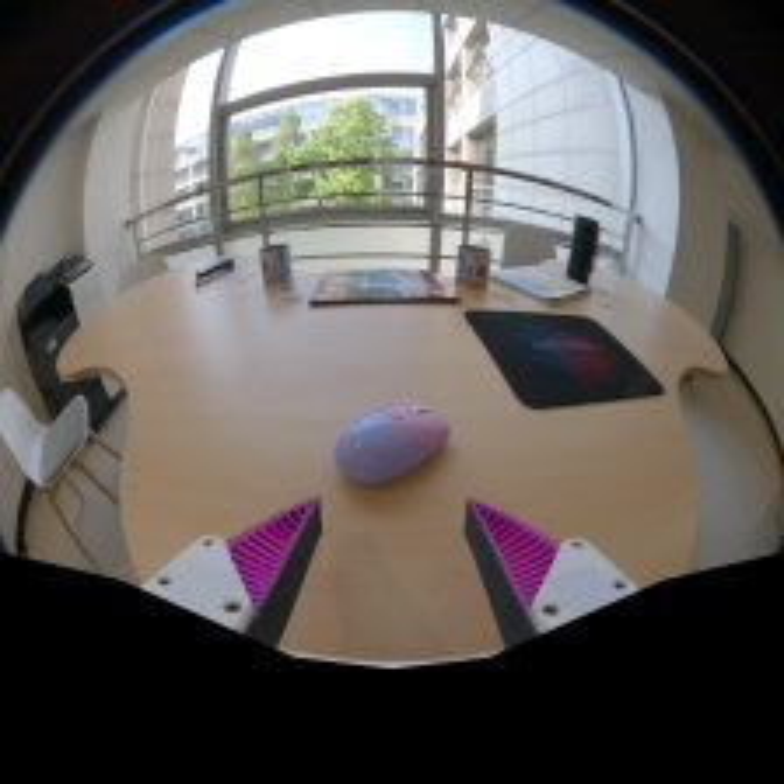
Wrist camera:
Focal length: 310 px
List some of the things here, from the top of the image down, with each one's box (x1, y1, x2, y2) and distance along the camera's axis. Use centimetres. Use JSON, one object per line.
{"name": "black cylindrical speaker", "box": [567, 214, 598, 284], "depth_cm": 65.3}
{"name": "white chair", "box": [500, 224, 556, 270], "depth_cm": 132.7}
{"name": "small printed box", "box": [259, 245, 290, 287], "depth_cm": 60.4}
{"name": "small printed box", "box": [455, 245, 490, 287], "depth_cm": 56.6}
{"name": "magazine", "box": [490, 266, 588, 301], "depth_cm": 66.2}
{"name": "magazine", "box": [312, 270, 458, 304], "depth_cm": 59.0}
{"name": "black mouse pad", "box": [466, 312, 665, 410], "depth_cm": 38.7}
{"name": "purple computer mouse", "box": [336, 399, 452, 483], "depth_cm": 22.8}

